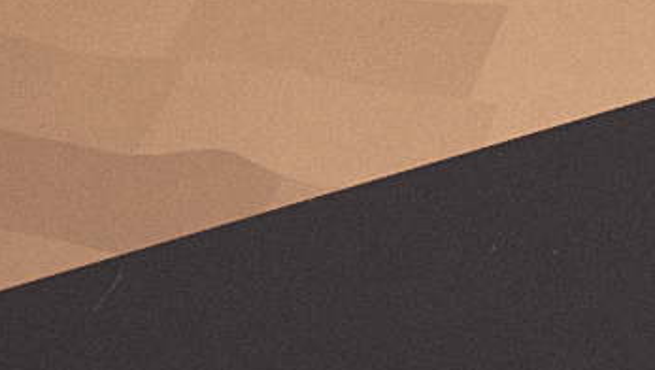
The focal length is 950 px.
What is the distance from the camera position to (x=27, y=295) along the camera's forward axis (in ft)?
1.07

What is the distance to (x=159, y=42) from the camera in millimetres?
374

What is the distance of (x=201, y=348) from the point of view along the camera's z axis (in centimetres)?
29.2

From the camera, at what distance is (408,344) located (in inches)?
10.54

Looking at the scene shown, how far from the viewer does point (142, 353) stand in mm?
298

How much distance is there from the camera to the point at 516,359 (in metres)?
0.25

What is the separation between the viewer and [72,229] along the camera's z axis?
1.104 feet
